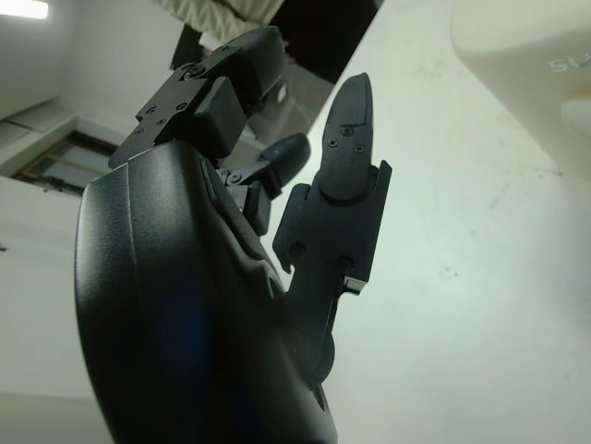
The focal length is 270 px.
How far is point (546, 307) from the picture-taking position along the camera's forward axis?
0.576 feet

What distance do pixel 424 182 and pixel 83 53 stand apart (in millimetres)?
3822

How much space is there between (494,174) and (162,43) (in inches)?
137.82

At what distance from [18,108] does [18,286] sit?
2.291 meters

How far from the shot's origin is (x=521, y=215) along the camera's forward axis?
20.0 centimetres

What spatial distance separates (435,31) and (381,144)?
5.29 inches

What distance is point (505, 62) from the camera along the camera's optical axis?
102 millimetres

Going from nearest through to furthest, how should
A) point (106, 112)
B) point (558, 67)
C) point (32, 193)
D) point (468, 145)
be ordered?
point (558, 67)
point (468, 145)
point (32, 193)
point (106, 112)

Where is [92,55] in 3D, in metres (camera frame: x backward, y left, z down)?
(-2.858, 2.062, -1.683)

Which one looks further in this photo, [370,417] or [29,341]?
[29,341]

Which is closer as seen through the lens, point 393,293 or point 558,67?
point 558,67

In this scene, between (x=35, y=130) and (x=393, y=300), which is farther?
(x=35, y=130)

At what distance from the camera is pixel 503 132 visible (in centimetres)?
22.4

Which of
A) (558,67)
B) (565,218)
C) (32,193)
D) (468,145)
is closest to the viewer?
(558,67)

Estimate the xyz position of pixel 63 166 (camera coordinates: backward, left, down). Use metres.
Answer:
(-2.863, 2.366, -0.502)

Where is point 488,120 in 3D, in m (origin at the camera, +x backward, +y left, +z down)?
(-0.236, -0.173, -0.081)

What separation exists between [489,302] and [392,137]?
0.661 feet

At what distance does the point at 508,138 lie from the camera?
220 mm

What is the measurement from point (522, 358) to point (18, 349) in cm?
174.3

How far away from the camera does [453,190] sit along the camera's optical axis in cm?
24.7

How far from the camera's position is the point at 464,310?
21.6cm

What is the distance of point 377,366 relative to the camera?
0.267 meters

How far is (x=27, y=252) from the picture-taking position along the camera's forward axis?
64.30 inches
